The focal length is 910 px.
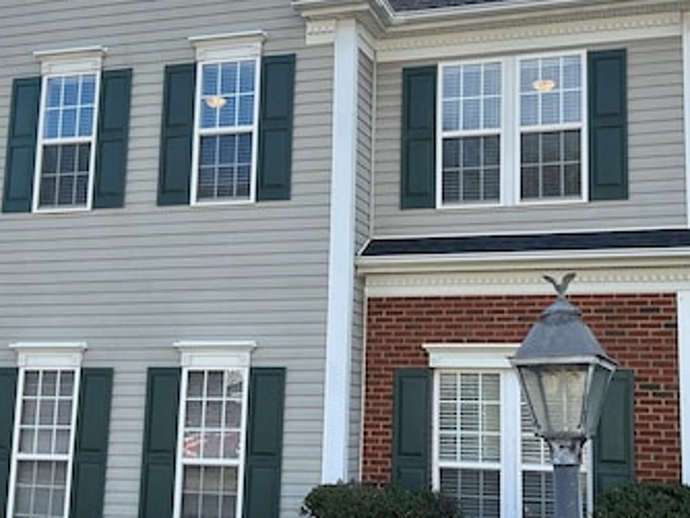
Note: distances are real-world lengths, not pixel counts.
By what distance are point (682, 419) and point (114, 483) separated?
5771mm

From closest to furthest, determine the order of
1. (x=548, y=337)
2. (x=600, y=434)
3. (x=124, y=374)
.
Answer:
(x=548, y=337)
(x=600, y=434)
(x=124, y=374)

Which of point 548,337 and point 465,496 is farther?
point 465,496

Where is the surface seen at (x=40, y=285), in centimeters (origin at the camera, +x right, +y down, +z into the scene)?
(-339, 30, 1045)

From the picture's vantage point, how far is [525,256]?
8.73m

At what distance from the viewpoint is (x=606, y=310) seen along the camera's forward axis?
8.65 metres

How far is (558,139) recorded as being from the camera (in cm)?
935

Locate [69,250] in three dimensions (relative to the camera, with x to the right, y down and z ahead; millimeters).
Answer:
(-3060, -94, 10396)

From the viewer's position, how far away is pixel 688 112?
886cm

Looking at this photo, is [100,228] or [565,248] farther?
[100,228]

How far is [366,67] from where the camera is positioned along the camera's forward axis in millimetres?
9984

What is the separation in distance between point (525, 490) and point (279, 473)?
7.91 ft

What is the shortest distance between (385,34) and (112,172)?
11.2ft

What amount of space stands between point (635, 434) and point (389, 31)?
498 cm

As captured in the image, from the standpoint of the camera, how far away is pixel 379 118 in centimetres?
1005

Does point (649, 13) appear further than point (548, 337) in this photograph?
Yes

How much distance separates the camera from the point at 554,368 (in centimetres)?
383

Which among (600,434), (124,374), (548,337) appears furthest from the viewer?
(124,374)

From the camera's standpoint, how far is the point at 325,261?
30.7 feet

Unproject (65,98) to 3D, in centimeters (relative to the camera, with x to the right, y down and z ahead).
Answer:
(-323, -187, 1078)

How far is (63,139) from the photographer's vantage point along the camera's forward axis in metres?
10.7

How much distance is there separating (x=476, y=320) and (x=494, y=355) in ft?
1.32

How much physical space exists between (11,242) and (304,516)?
467cm
